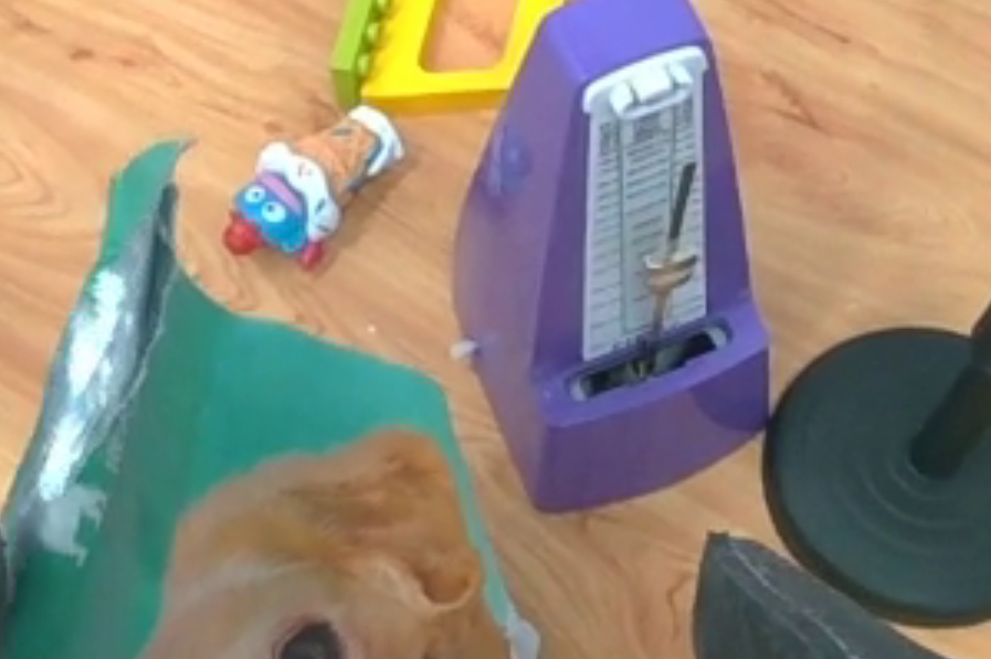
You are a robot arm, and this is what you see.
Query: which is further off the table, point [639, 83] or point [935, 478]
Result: Point [639, 83].
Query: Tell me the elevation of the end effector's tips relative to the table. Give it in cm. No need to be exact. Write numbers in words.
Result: Thirty-five centimetres.
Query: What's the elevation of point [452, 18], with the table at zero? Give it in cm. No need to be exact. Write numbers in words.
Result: Zero centimetres.
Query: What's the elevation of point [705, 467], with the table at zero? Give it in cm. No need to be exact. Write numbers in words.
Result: Zero centimetres.
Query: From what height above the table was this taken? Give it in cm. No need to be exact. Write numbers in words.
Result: Fifty centimetres.
